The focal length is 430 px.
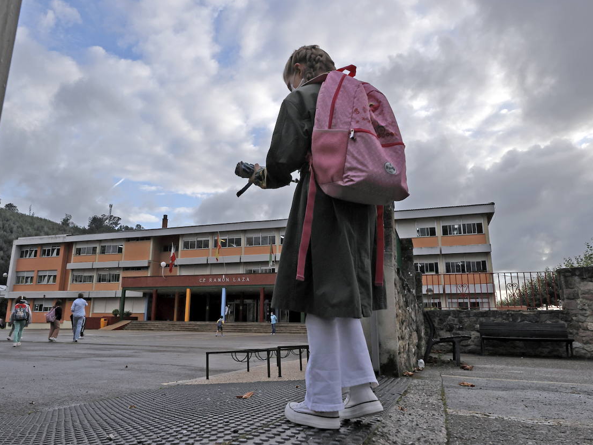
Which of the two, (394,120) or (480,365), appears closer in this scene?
(394,120)

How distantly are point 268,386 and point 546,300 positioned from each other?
27.9 feet

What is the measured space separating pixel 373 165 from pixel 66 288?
56.4 meters

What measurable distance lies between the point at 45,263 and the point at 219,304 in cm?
2336

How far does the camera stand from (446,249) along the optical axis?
1605 inches

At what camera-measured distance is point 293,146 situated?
2.08 meters

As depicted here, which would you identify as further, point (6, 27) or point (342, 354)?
point (342, 354)

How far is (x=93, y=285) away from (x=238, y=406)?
2051 inches

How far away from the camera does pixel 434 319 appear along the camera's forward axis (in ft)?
33.1

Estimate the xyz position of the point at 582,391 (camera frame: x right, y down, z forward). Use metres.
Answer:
(2.46, 1.46, 3.90)

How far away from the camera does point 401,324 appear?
4.65 meters

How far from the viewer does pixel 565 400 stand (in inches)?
131

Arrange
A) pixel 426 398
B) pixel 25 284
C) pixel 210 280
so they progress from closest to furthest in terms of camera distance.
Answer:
pixel 426 398 < pixel 210 280 < pixel 25 284

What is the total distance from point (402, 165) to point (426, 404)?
1.59 metres

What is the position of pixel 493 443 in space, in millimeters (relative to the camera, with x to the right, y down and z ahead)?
(877, 987, 1993)

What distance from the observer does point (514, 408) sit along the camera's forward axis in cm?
286

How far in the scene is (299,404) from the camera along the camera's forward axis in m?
2.03

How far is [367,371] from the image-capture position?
210cm

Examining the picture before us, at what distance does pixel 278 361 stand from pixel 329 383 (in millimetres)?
2734

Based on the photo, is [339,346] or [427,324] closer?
[339,346]

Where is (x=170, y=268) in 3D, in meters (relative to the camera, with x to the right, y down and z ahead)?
(-13.07, 4.76, 43.85)

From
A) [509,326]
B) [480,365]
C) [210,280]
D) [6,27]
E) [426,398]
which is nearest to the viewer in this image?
[6,27]

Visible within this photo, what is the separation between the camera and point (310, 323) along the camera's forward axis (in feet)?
6.64
